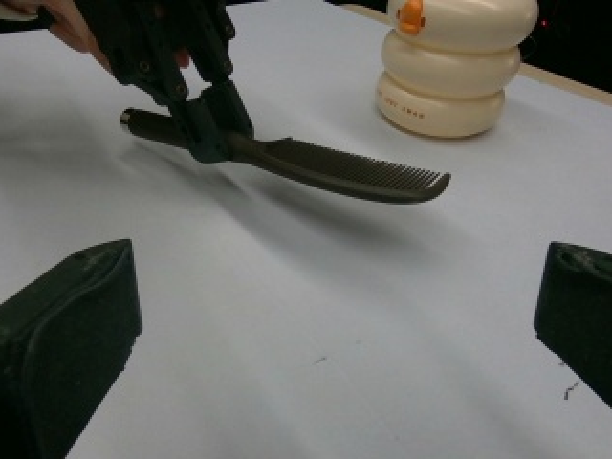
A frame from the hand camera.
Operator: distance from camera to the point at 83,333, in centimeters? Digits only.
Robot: 7
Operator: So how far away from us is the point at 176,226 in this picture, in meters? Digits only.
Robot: 0.24
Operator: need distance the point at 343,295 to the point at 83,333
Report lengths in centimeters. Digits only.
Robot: 15
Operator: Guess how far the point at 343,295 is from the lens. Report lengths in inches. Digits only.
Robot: 8
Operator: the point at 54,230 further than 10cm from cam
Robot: yes
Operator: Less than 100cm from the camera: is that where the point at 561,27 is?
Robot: no
